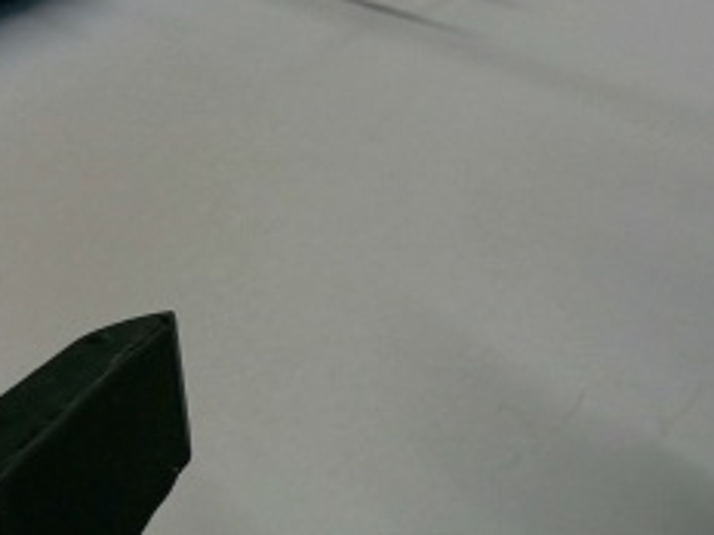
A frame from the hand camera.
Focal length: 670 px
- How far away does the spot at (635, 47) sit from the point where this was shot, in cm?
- ~21 cm.
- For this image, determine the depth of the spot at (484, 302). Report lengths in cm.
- ~17 cm.
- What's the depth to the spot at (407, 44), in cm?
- ~25 cm.
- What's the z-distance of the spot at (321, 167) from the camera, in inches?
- ~9 in.
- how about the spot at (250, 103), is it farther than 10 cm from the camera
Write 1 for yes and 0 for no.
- 1
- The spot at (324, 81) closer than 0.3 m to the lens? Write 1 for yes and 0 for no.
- 1
